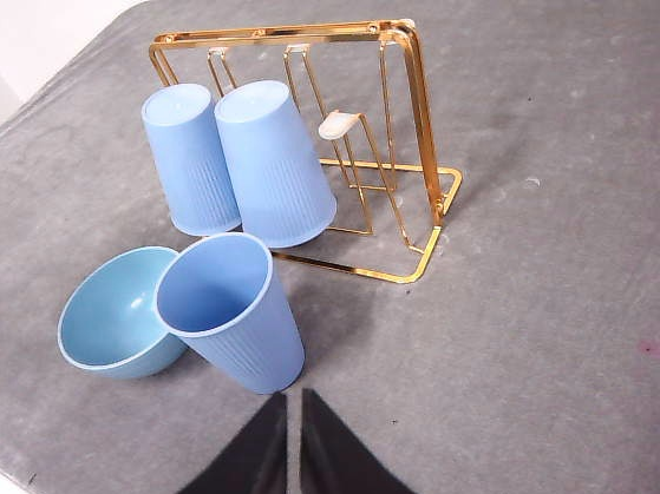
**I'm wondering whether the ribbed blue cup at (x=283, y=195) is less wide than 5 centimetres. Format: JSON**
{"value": false}

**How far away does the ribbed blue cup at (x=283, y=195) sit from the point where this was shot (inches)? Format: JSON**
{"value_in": 15.7}

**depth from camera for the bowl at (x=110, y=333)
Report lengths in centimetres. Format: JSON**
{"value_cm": 46.6}

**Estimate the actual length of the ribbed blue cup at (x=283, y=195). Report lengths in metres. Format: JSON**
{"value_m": 0.126}

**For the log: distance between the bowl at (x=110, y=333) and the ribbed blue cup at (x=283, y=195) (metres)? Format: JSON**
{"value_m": 0.200}

